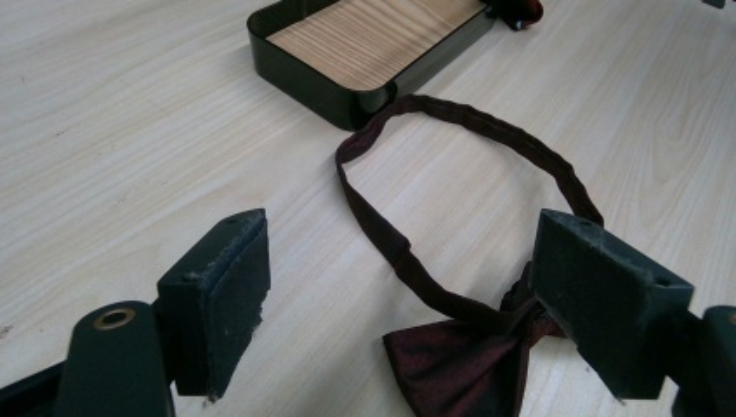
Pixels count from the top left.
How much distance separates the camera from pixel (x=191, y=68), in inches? ~9.4 inches.
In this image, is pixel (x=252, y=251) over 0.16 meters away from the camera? Nope.
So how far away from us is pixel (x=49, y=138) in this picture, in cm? ~19.4 centimeters.
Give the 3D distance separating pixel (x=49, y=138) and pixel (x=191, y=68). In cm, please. ~8.7 centimeters.
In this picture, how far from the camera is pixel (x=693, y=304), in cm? ~19.1 centimeters.
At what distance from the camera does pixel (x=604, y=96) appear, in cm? ~28.4 centimeters.
